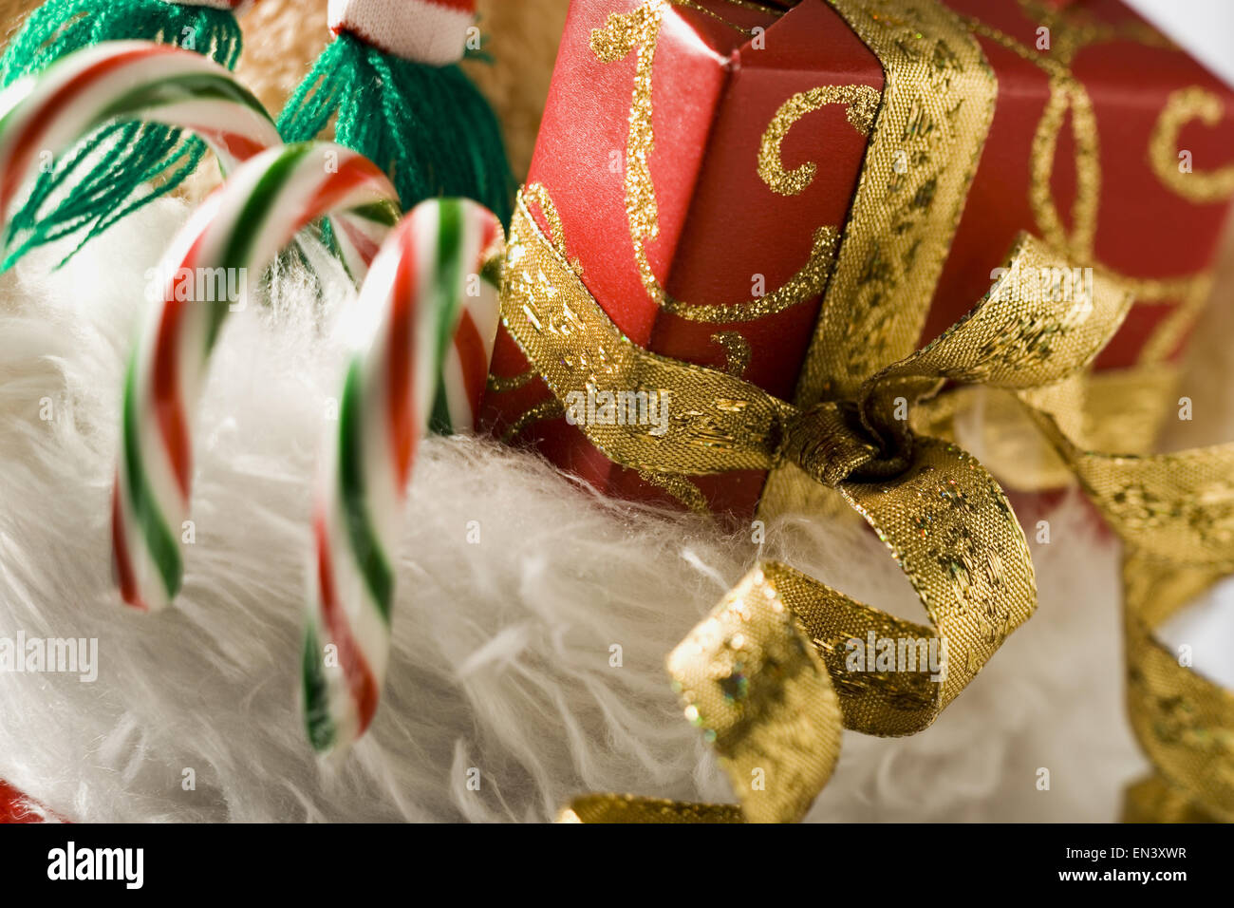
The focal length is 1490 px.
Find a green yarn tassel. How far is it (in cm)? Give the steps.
Position in the image: (405, 123)
Edge pixels: (308, 74), (514, 180)
Apparent span = √((514 − 308)² + (180 − 74)²) = 232 px
Real span ≈ 3.1 cm
Depth = focal length × real span ÷ apparent span = 1490 × 3.1 ÷ 232 = 19.9 cm
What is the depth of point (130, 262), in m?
0.191
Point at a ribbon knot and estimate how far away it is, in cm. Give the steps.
Position in the image: (842, 446)
Edge pixels: (785, 432), (909, 461)
Apparent span = √((909 − 785)² + (461 − 432)²) = 127 px
Real span ≈ 1.6 cm
Depth = focal length × real span ÷ apparent span = 1490 × 1.6 ÷ 127 = 18.8 cm
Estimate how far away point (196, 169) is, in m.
0.203
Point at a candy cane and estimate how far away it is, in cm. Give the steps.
Position in the image: (383, 440)
Edge pixels: (313, 744), (455, 199)
Apparent span = √((455 − 313)² + (744 − 199)²) = 563 px
Real span ≈ 5.7 cm
Depth = focal length × real span ÷ apparent span = 1490 × 5.7 ÷ 563 = 15.1 cm
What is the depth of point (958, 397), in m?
0.211
